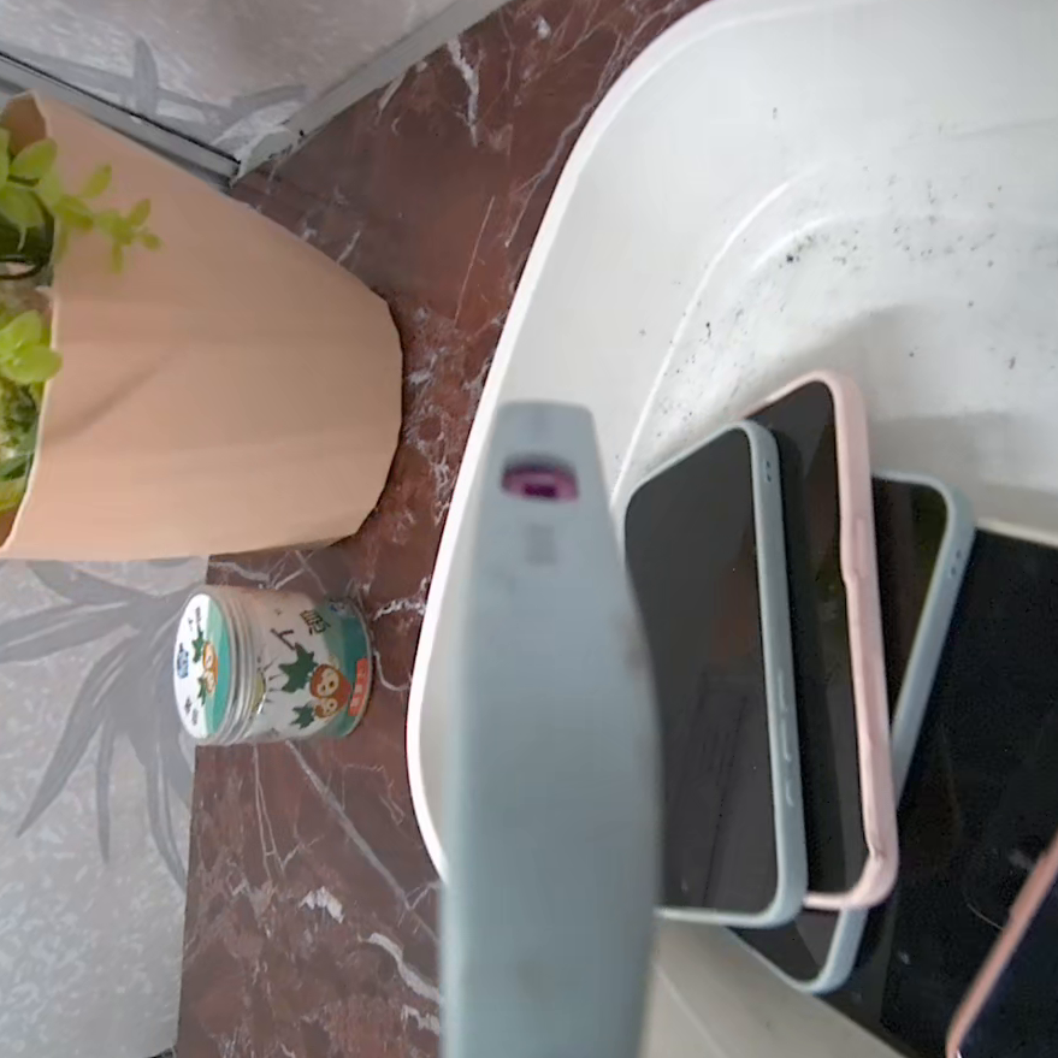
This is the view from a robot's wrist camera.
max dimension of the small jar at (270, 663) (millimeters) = 113
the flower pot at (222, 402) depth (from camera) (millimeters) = 372
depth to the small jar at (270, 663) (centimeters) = 43.6
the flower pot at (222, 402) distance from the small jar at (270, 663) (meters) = 0.129
